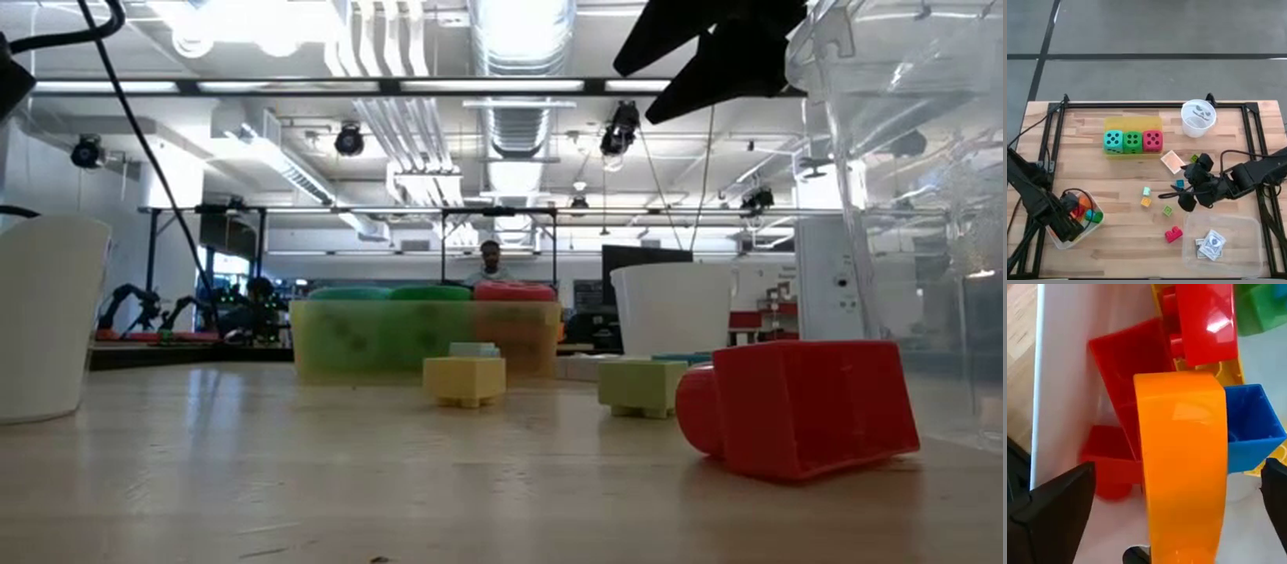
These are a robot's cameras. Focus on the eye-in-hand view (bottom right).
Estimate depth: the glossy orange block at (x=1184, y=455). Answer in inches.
3.4
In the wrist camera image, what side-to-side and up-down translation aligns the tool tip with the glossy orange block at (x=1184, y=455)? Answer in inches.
right: 0.0, up: 0.6
